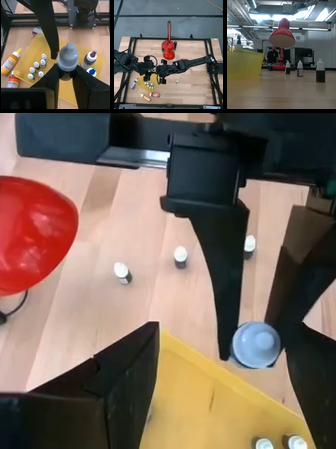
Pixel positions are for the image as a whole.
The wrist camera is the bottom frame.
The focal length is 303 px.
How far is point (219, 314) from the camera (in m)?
0.134
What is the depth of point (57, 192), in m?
0.289
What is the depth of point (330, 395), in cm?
7.0
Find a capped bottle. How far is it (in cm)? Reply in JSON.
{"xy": [256, 344], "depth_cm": 11.7}
